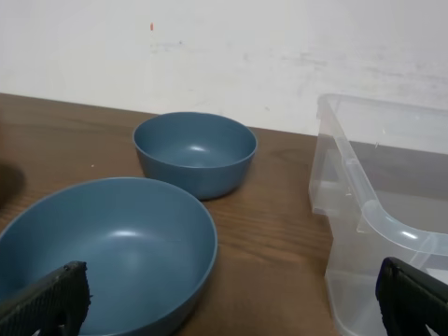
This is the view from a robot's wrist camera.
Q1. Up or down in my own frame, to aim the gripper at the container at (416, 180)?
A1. It's down.

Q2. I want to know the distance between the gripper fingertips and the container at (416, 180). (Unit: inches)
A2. It's 17.3 in.

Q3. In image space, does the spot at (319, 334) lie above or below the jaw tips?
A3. In the camera image, the spot at (319, 334) is below the jaw tips.

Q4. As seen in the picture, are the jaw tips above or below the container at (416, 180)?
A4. In the picture, the jaw tips are below the container at (416, 180).

